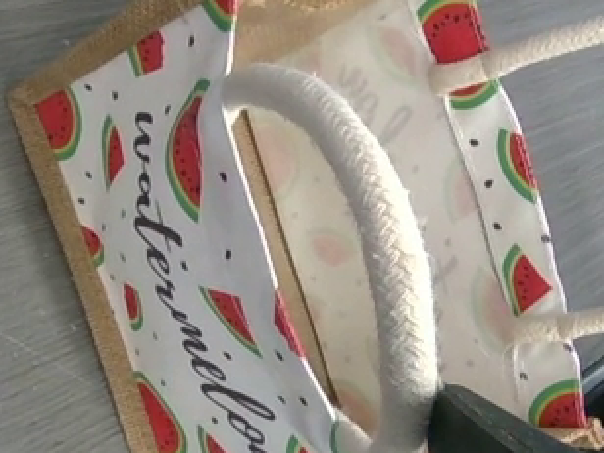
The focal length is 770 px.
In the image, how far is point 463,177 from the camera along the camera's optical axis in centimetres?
34.3

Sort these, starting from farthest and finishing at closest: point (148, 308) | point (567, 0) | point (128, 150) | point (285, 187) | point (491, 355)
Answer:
point (567, 0) → point (285, 187) → point (491, 355) → point (148, 308) → point (128, 150)

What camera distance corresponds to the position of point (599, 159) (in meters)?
0.66

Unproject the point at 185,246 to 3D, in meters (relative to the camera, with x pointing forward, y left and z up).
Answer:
(0.268, 0.041, -0.007)

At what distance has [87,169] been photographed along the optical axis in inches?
12.19

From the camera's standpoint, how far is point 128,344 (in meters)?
0.33

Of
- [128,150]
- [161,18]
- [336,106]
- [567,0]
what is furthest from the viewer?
[567,0]

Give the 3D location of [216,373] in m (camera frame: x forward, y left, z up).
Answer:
(0.282, 0.032, -0.055)

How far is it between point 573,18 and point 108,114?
1.608 feet

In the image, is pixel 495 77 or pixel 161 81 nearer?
pixel 161 81

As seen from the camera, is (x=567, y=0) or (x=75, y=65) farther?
(x=567, y=0)

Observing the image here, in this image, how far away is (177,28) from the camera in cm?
25.4

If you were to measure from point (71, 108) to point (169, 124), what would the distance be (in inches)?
2.68

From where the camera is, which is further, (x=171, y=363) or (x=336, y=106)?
(x=171, y=363)

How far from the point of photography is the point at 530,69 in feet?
2.01

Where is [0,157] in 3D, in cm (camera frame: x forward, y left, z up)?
(33.5, 13.5, 3.1)

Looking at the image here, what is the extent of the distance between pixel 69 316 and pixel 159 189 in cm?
10.6

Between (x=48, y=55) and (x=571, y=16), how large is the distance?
0.46m

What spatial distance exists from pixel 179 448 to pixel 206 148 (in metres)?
0.15

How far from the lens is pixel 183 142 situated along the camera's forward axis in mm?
256

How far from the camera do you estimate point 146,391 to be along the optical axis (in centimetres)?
33.4

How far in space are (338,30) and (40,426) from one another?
22.3 cm

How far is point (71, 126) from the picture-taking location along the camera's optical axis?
311 mm
